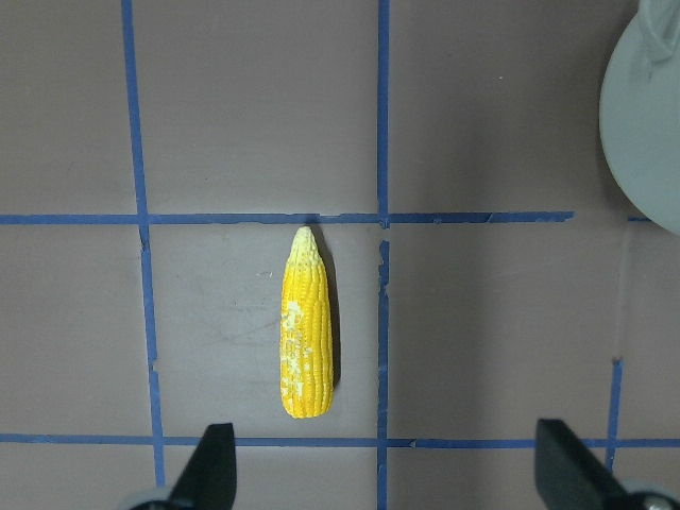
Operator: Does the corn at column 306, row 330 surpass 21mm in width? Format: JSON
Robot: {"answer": true}
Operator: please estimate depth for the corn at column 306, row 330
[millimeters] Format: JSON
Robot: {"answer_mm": 457}
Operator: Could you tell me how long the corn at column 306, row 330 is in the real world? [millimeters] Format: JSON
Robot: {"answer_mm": 183}
